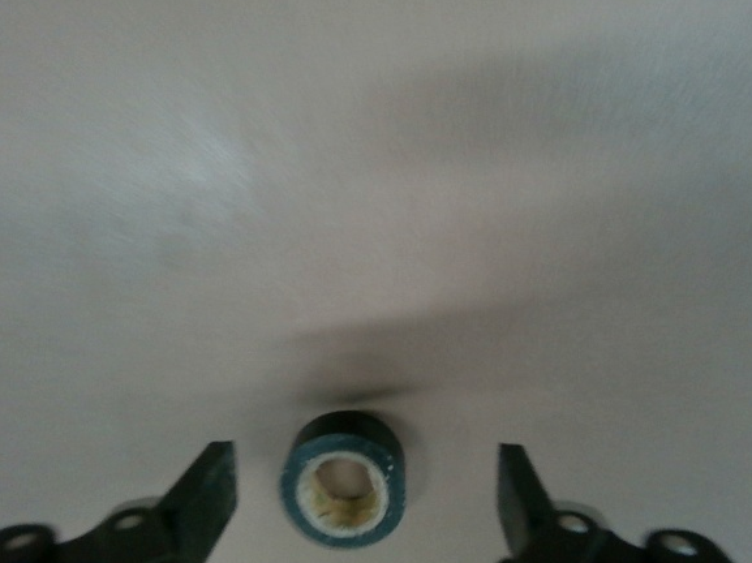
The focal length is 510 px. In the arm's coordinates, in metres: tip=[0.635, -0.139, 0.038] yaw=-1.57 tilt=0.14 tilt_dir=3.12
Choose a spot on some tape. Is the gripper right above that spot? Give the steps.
Tape: at (343, 480)
Where the gripper would land: (370, 444)
Offset right in the picture ≈ -0.012 m
Offset up in the picture ≈ -0.026 m
Picture right, in the arm's axes = (cos(yaw), sin(yaw)) = (cos(-1.57), sin(-1.57)) = (0.001, -1.000)
Picture up, in the arm's axes = (-sin(yaw), cos(yaw)) = (1.000, 0.001)
Move = offset right × picture right + offset up × picture up = -0.012 × (0.001, -1.000) + (-0.026) × (1.000, 0.001) = (-0.026, 0.012) m
Goal = tip + move = (0.635, -0.139) + (-0.026, 0.012) = (0.609, -0.127) m
Length of the move = √((-0.026)² + 0.012²) = 0.029 m
Lined up (within 0.02 m)? 0.029 ≥ 0.02, so no
